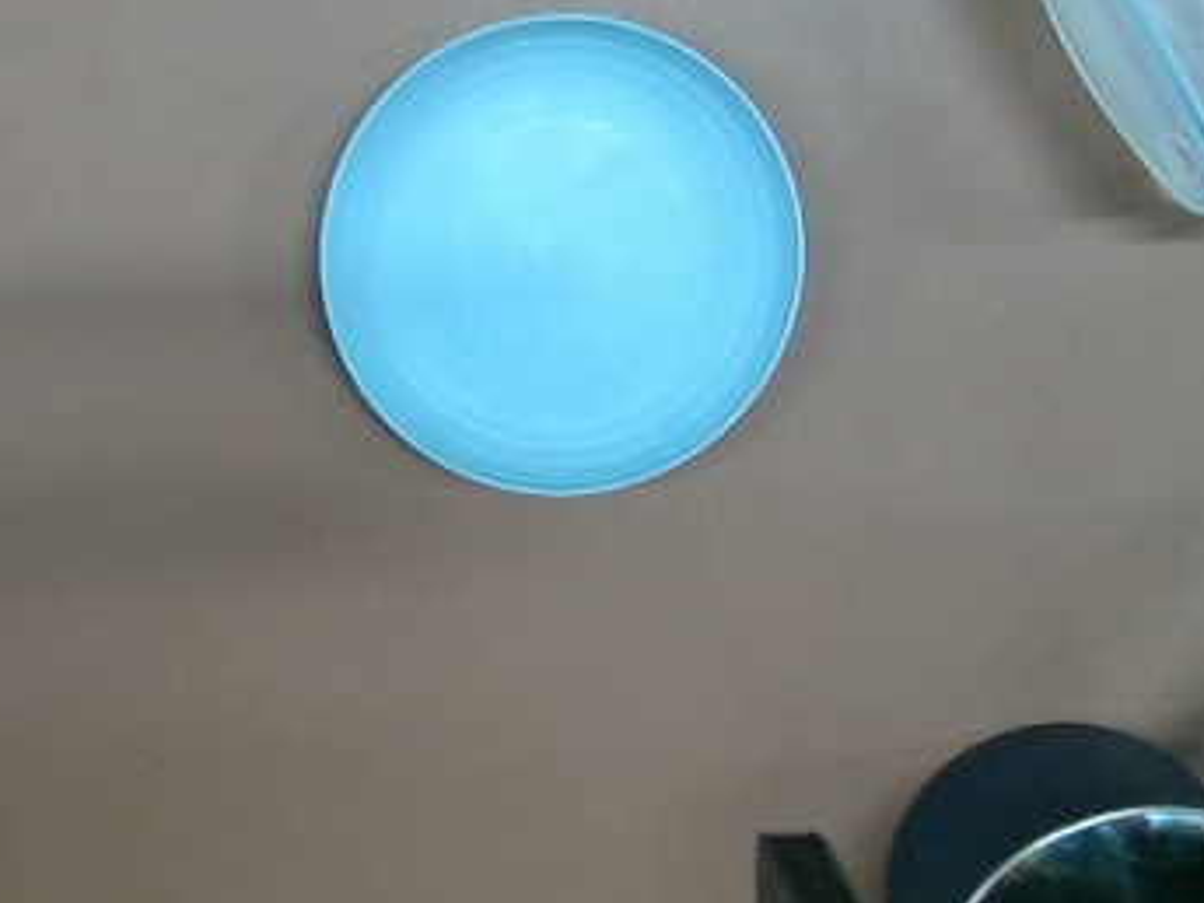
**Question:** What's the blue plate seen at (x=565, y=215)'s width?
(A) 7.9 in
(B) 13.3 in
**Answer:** (A) 7.9 in

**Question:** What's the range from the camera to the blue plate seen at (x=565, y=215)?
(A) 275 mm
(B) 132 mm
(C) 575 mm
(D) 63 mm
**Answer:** (C) 575 mm

